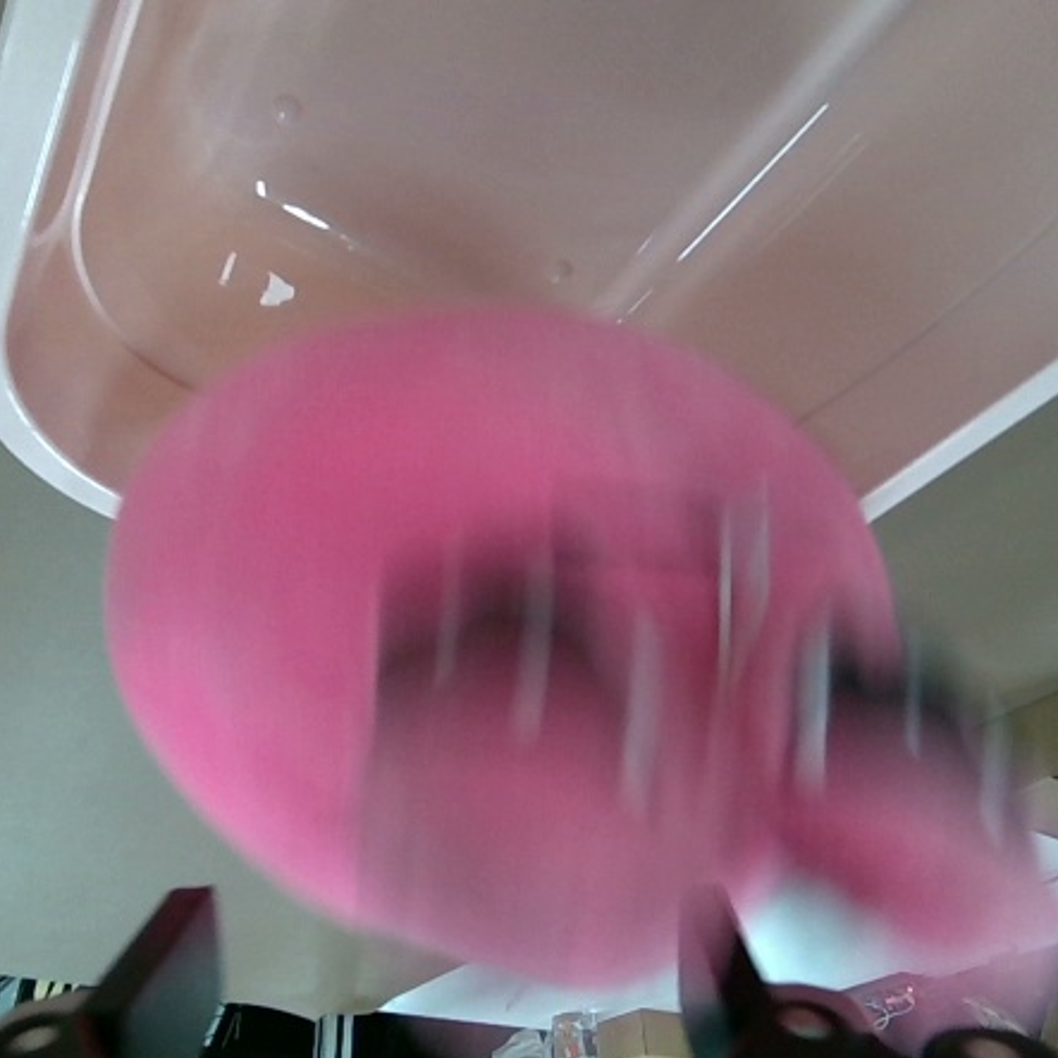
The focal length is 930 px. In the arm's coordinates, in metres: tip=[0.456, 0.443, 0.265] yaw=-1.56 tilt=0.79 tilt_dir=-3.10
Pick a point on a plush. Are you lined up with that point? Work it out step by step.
Plush: pixel (450, 946)
Where the gripper would land if it went straight down: (446, 913)
Offset right in the image ≈ 0.000 m
Offset up in the image ≈ 0.001 m
Image right, in the arm's axes = (cos(yaw), sin(yaw)) = (cos(-1.56), sin(-1.56)) = (0.011, -1.000)
Image up, in the arm's axes = (-sin(yaw), cos(yaw)) = (1.000, 0.011)
Move = offset right × image right + offset up × image up = 0.000 × (0.011, -1.000) + 0.001 × (1.000, 0.011) = (0.001, 0.000) m
Target = tip + move = (0.456, 0.443) + (0.001, 0.000) = (0.457, 0.443) m
Length of the move = √(0.001² + 0.000²) = 0.001 m
Lined up (within 0.02 m)? 0.001 < 0.02, so yes
